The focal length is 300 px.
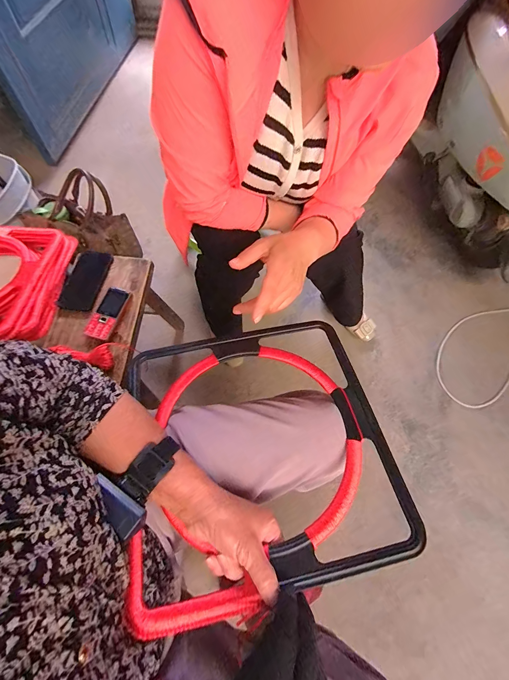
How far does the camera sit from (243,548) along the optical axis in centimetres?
29.4

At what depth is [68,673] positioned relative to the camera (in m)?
0.20

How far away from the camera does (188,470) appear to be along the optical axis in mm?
320

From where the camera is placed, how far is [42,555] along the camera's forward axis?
7.95 inches

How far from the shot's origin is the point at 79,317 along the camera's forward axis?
65.3 centimetres

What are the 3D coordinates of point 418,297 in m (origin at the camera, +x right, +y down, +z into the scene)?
(0.613, -0.159, 1.102)

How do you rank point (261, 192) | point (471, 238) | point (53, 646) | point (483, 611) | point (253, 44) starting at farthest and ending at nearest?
point (471, 238), point (483, 611), point (261, 192), point (253, 44), point (53, 646)

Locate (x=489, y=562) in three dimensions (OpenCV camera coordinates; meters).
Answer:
(0.588, 0.556, 0.739)

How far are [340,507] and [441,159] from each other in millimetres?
1285

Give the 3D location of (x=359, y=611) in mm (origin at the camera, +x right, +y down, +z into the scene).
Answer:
(244, 631, 688)

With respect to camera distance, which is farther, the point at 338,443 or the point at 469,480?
the point at 469,480

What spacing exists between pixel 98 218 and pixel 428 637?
1.36 meters

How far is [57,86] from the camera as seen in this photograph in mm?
1246

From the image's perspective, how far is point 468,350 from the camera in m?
1.00

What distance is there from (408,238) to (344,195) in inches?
33.80

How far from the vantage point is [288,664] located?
250 millimetres

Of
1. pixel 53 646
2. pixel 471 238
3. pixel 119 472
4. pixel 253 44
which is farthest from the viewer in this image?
pixel 471 238

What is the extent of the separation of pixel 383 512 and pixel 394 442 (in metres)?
0.20

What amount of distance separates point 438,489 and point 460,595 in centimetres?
22.5

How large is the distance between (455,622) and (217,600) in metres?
0.73

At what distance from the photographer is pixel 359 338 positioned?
98.5 centimetres

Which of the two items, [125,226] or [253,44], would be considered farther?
[125,226]
